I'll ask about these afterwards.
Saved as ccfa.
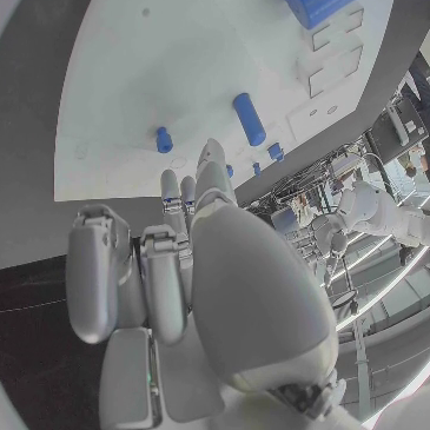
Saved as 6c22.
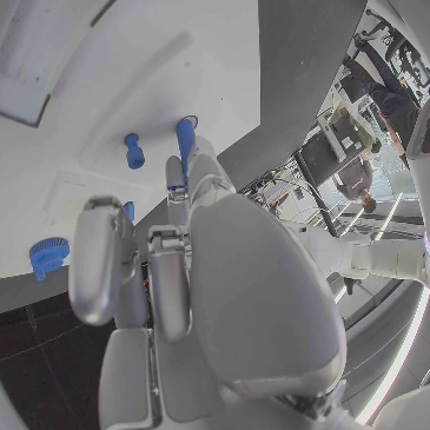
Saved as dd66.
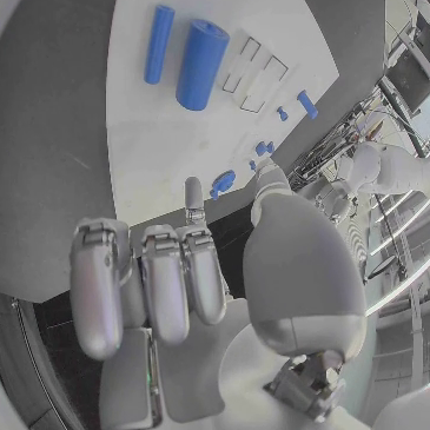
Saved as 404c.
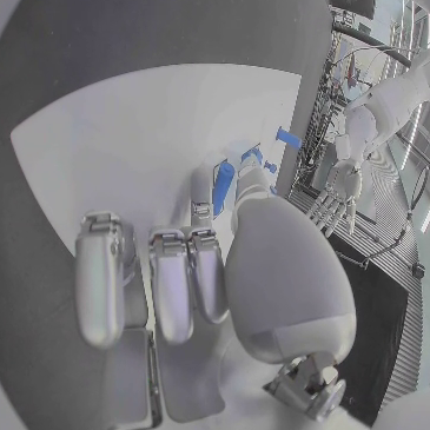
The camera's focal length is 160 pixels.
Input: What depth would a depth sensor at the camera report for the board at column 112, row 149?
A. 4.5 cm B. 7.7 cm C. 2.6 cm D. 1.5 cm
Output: B
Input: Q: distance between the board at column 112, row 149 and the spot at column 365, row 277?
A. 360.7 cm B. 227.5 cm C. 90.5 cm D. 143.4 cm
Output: D
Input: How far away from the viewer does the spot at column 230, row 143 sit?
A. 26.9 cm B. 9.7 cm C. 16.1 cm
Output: C
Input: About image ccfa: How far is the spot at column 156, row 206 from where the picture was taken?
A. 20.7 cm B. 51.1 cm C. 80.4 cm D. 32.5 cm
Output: D
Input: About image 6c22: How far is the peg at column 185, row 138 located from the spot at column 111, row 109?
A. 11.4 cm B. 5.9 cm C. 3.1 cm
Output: B
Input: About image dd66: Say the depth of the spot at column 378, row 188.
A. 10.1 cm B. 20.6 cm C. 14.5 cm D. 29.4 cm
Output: D
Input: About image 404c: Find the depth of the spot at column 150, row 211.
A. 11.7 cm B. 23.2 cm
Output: A
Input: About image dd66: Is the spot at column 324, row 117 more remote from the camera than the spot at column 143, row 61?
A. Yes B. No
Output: A
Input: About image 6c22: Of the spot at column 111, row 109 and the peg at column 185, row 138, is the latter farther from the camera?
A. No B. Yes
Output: B
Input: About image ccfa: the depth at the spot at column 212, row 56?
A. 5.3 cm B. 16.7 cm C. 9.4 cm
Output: C
